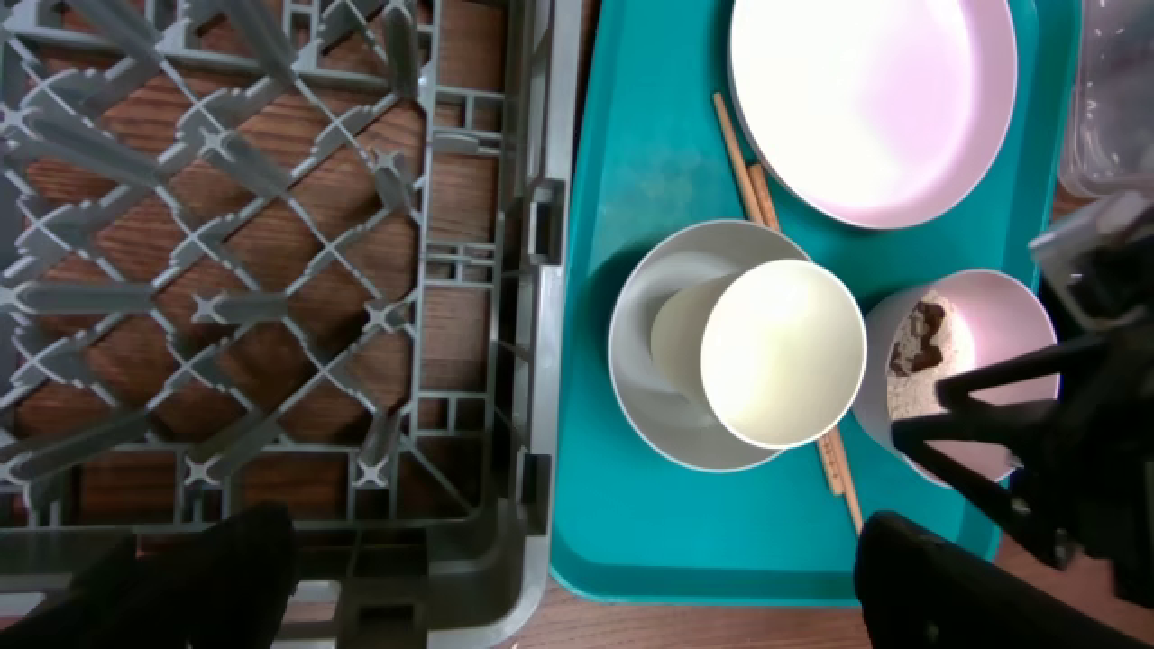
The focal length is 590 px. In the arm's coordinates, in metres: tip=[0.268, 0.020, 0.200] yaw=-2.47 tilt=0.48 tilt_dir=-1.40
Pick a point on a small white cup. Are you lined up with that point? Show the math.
Small white cup: at (781, 352)
Going straight down, the gripper lands at: (477, 380)
Offset right in the image ≈ 0.117 m
Offset up in the image ≈ 0.020 m
Image right, in the arm's axes = (cos(yaw), sin(yaw)) = (cos(-2.47), sin(-2.47)) = (-0.783, -0.622)
Image up, in the arm's axes = (-sin(yaw), cos(yaw)) = (0.622, -0.783)
Move = offset right × image right + offset up × image up = 0.117 × (-0.783, -0.622) + 0.020 × (0.622, -0.783) = (-0.079, -0.088) m
Goal = tip + move = (0.268, 0.020) + (-0.079, -0.088) = (0.189, -0.068) m
Length of the move = √((-0.079)² + (-0.088)²) = 0.118 m
Lined up (within 0.02 m)? 0.118 ≥ 0.02, so no
